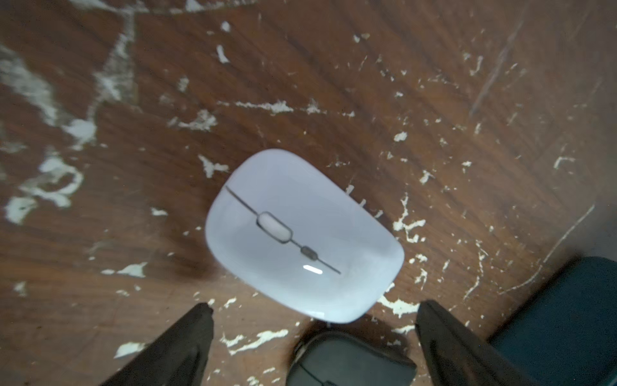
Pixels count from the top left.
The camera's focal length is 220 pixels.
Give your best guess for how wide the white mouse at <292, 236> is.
~5.6 centimetres
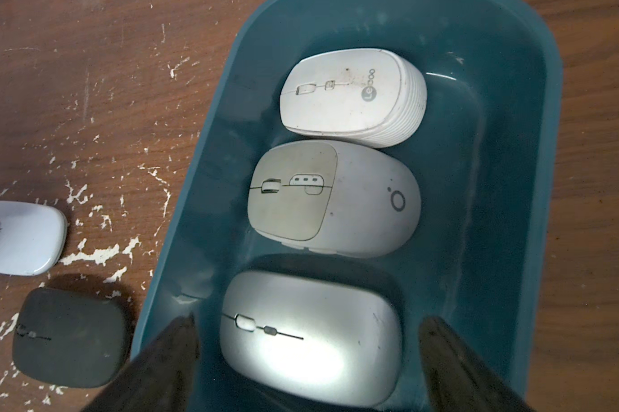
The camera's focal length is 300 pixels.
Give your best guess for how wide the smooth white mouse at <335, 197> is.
~6.0 centimetres
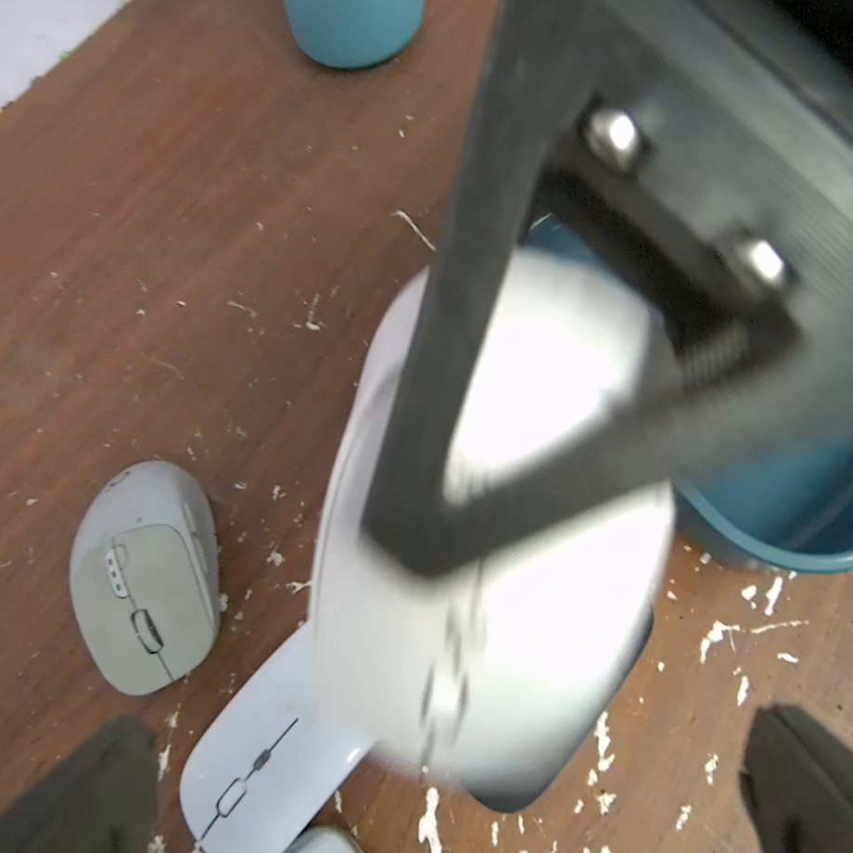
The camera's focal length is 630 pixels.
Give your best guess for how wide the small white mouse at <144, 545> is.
~6.6 centimetres
